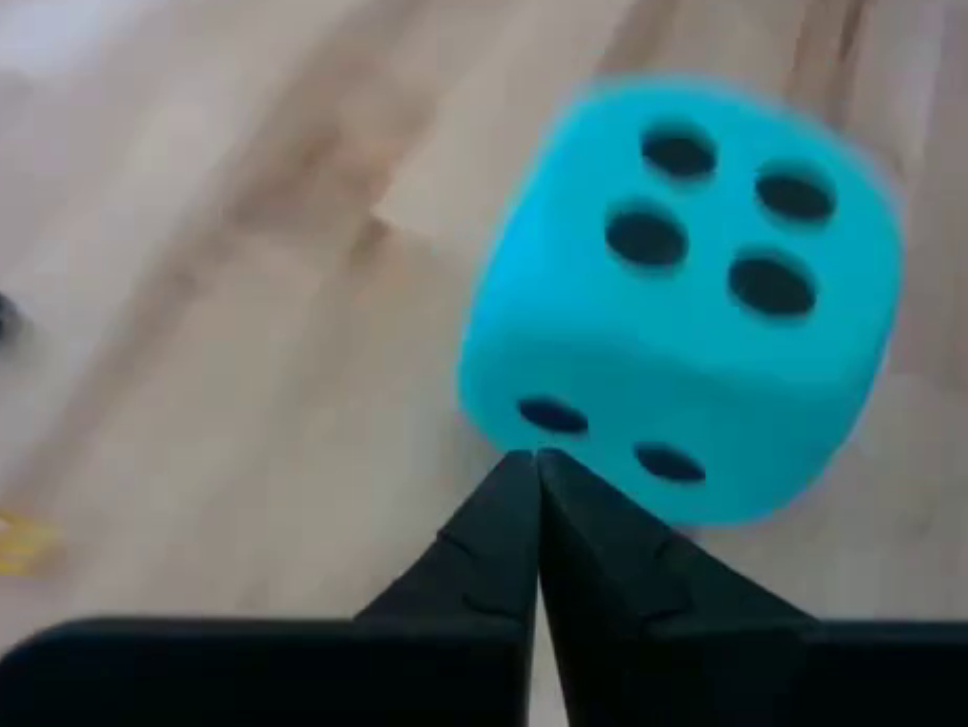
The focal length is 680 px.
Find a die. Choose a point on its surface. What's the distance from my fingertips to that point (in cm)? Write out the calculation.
Where the fingertips would meet: pixel (539, 474), depth: about 11.0 cm
Die: pixel (683, 314), depth: about 12.5 cm
Forward = object depth - fingertip depth = 12.5 - 11.0 = 1.5 cm
Right of the fingertips: about 2.8 cm
Down from the fingertips: about -2.7 cm
Total distance = sqrt(forward^2 + right^2 + down^2) = sqrt(1.5^2 + 2.8^2 + (-2.7)^2) = 4.2 cm
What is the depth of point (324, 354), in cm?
20.4
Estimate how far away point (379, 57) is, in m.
0.27
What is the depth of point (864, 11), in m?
0.31
